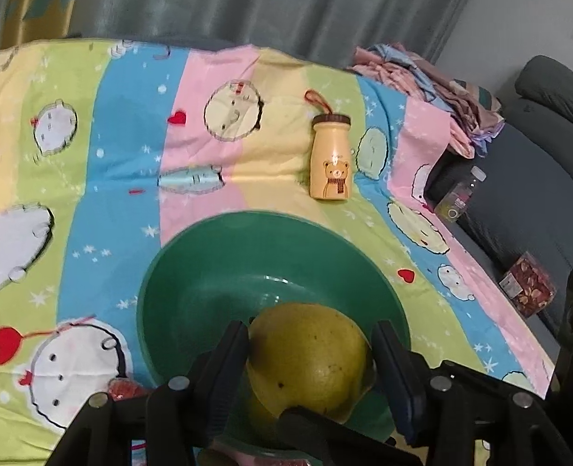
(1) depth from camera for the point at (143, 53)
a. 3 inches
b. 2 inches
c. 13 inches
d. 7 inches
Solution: c
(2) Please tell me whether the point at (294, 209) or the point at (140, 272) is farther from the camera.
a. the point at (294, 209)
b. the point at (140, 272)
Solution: a
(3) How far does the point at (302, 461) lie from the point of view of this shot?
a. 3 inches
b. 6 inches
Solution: b
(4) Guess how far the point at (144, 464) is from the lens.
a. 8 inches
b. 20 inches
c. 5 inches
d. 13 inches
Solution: c
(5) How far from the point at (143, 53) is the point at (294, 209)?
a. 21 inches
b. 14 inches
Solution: b
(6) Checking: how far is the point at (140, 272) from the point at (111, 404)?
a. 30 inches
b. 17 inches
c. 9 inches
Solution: c
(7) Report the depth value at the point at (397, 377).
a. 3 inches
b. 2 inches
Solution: a
